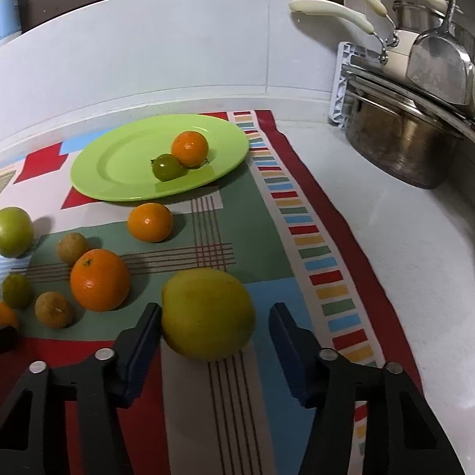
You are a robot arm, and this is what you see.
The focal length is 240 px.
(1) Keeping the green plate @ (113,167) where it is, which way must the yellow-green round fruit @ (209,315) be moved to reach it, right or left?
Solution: left
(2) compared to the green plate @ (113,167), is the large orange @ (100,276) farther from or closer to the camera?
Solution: closer
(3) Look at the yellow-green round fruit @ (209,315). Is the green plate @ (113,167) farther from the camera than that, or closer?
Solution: farther
